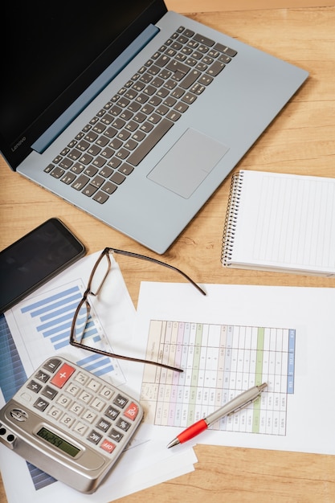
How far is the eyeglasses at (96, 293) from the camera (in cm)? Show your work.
Opposite edges: (69, 335), (183, 370)
Actual size across the line of sight ≈ 16.7 cm
Size in the image = sqrt((183 - 69)^2 + (370 - 335)^2) = 119 px
Focal length ≈ 610 px
Depth = focal length * actual size / size in the image = 610 * 16.7 / 119 = 85.6 cm
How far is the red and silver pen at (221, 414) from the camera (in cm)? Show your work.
Opposite edges: (167, 446), (267, 386)
Actual size across the line of sight ≈ 14.5 cm
Size in the image = sqrt((267 - 167)^2 + (446 - 386)^2) = 117 px
Depth = focal length * actual size / size in the image = 610 * 14.5 / 117 = 75.6 cm
